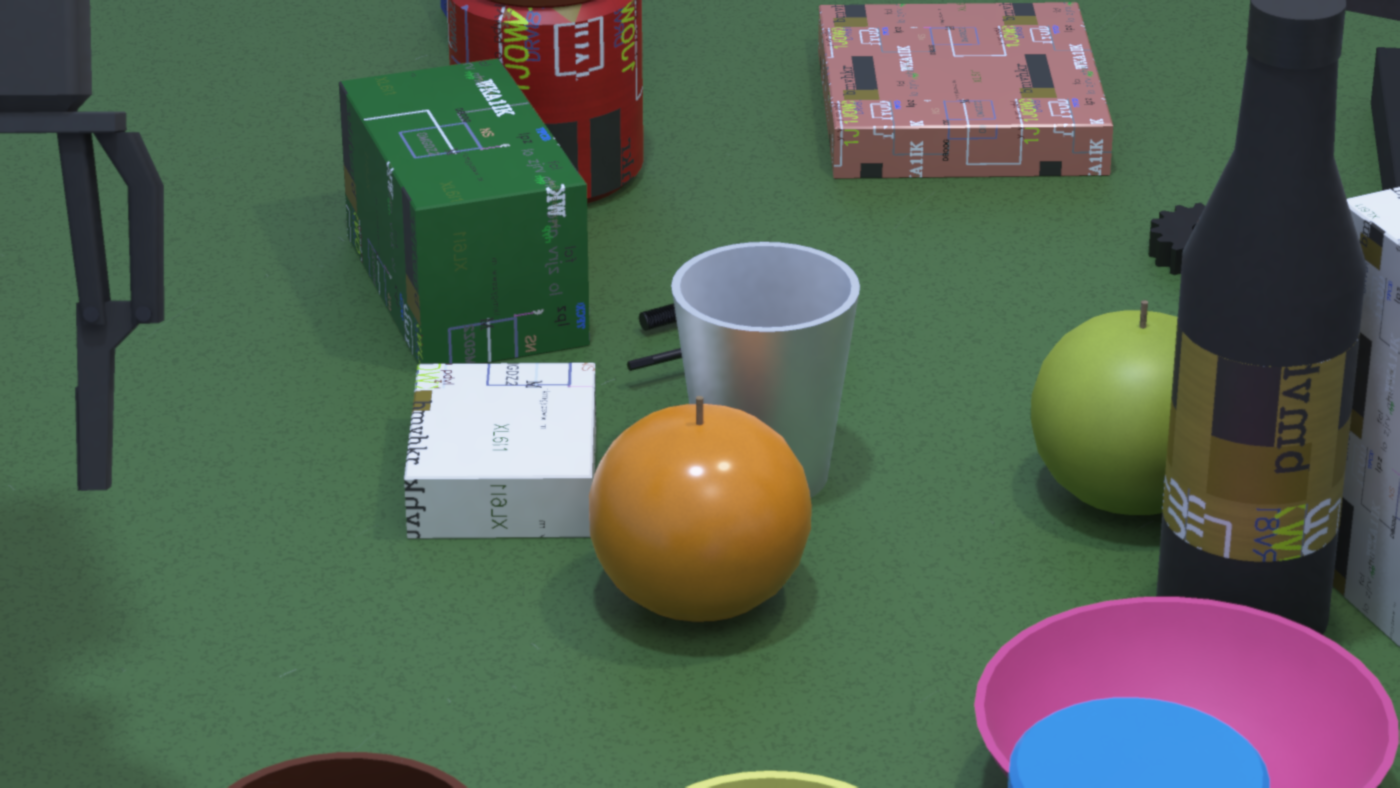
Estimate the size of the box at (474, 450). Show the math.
True size ≈ 6.7 cm
Edges: (408, 451), (594, 450)
Apparent size = √((594 − 408)² + (451 − 450)²) = 186 px
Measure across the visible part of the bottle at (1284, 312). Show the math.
True size ≈ 5.9 cm
Edges: (1179, 302), (1360, 320)
Apparent size = √((1360 − 1179)² + (320 − 302)²) = 182 px
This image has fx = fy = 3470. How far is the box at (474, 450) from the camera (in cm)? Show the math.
Distance from the camera = focal length × true size / apparent size = 3470 × 6.7 / 186 = 125.0 cm
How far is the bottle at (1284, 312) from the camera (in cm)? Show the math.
Distance from the camera = focal length × true size / apparent size = 3470 × 5.9 / 182 = 112.5 cm
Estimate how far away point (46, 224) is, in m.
1.465
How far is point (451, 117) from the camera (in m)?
1.387
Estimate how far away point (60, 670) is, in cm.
118.0
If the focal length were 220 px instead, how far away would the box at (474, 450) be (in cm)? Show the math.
Distance from the camera = focal length × true size / apparent size = 220 × 6.7 / 186 = 7.9 cm
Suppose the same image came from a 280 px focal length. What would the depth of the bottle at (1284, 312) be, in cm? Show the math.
Distance from the camera = focal length × true size / apparent size = 280 × 5.9 / 182 = 9.1 cm
